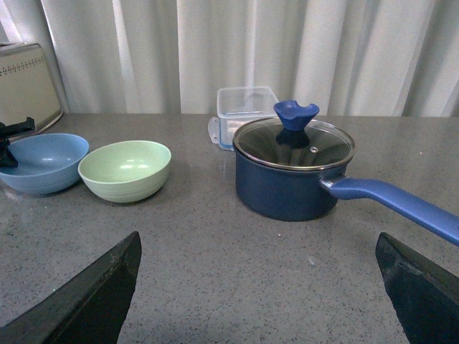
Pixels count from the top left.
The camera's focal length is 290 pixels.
Right now, the green bowl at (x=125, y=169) is 43.1 centimetres from the gripper tips.
